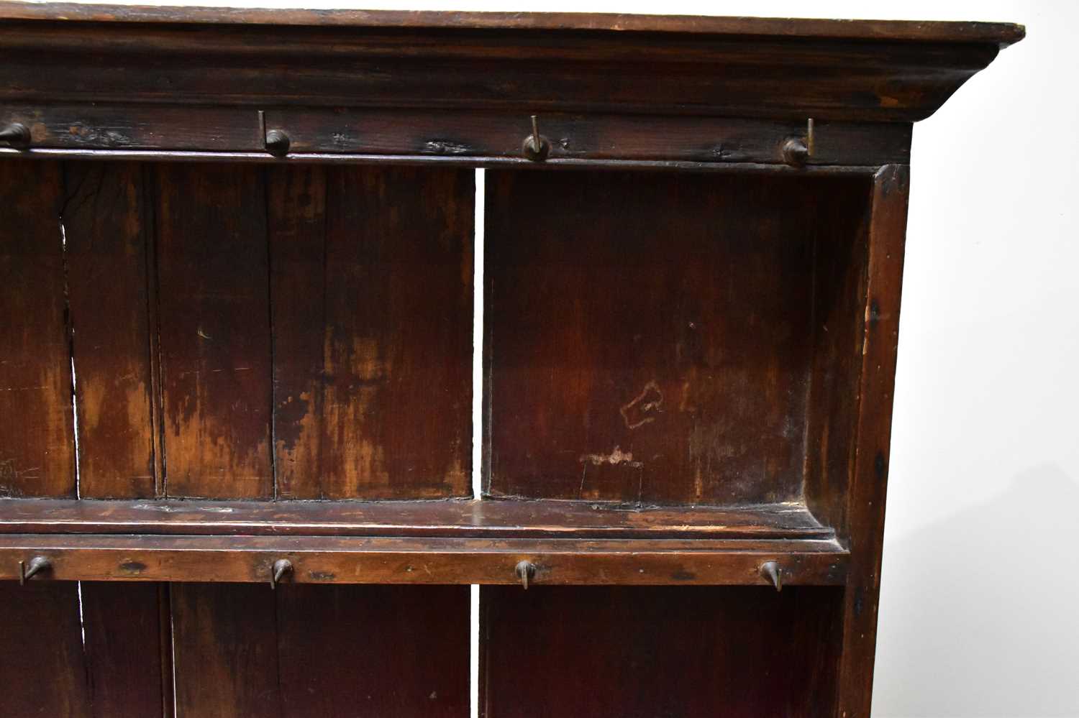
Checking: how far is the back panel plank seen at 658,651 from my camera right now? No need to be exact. 1114 millimetres
